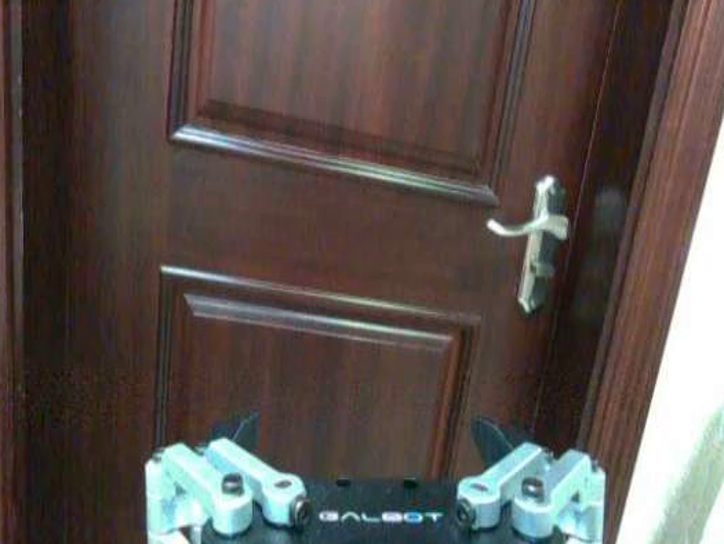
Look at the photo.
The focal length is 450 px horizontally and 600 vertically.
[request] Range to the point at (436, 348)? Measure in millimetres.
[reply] About 624 millimetres
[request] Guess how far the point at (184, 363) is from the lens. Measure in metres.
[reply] About 0.57 metres
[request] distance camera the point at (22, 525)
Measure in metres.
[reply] About 0.48 metres
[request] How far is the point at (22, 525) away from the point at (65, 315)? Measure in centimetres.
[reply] About 18 centimetres
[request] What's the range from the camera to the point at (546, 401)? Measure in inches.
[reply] About 25 inches
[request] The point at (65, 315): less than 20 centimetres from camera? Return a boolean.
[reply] False
